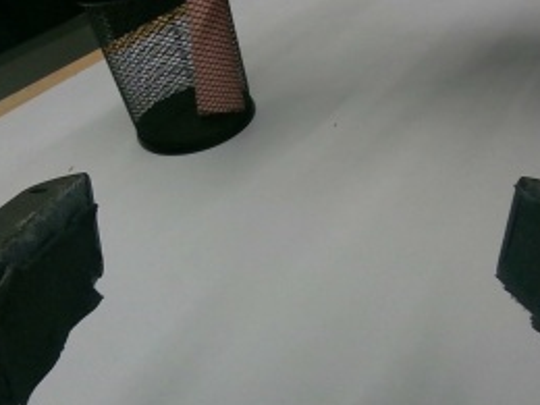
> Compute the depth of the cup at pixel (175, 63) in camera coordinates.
26.1cm
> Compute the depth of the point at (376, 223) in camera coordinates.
20.8cm
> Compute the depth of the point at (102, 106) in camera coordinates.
37.1cm
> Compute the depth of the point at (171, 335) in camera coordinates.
17.9cm
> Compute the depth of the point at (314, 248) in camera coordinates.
20.2cm
